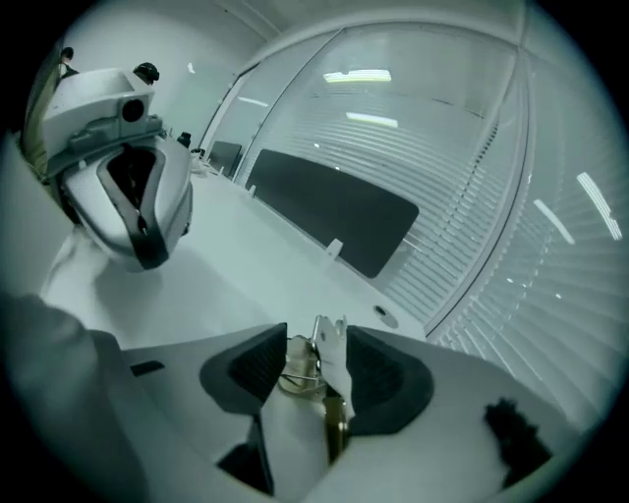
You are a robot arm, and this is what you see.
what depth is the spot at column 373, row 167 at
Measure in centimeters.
42.1 cm.
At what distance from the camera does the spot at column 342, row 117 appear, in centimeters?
46.3 cm from the camera.
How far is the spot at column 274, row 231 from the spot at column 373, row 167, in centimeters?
Estimated: 37.0 cm.
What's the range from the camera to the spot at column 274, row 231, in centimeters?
The camera is 42.1 cm from the spot at column 274, row 231.
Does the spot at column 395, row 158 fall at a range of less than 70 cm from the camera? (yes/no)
yes
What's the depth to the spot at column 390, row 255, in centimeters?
Close to 36.6 cm.
